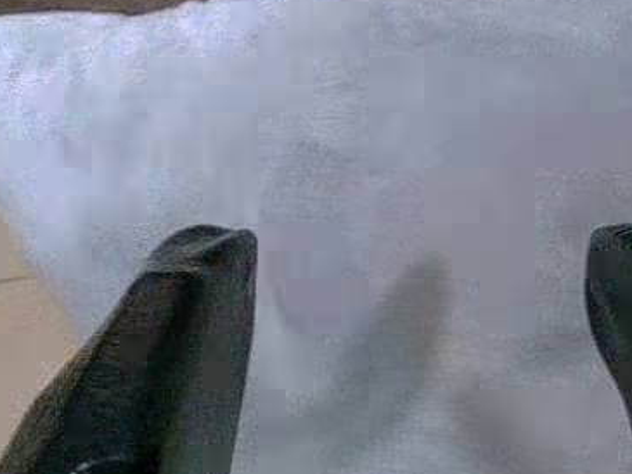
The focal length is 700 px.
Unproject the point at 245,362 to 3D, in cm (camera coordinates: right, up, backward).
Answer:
(-1.0, -1.8, -10.4)

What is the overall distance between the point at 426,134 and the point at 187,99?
6.1cm

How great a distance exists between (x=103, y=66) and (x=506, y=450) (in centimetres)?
15.9

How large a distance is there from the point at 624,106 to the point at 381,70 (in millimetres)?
64

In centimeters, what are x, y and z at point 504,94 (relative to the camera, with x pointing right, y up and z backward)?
(4.7, 3.6, -17.2)

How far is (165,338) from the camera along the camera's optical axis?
7.0 centimetres

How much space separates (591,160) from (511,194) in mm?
23

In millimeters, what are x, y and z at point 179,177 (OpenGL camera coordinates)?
(-35, 15, -182)

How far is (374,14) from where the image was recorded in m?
0.18

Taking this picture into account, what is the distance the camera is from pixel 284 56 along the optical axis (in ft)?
0.58

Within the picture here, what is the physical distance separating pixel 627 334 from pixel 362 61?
0.347ft

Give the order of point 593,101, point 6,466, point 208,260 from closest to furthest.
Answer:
point 6,466 < point 208,260 < point 593,101

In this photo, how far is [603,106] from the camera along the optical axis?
0.570 ft

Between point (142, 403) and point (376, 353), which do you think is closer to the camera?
point (142, 403)

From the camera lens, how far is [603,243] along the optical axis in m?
0.10

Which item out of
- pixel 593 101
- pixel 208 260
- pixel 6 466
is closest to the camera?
pixel 6 466

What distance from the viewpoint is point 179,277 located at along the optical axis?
0.08 metres

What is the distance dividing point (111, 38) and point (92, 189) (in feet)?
0.14

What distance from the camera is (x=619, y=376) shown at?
0.316ft

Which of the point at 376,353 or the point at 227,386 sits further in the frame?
the point at 376,353

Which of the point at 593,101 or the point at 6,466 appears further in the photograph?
the point at 593,101

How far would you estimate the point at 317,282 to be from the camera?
0.595 ft

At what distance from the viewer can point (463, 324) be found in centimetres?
18.4
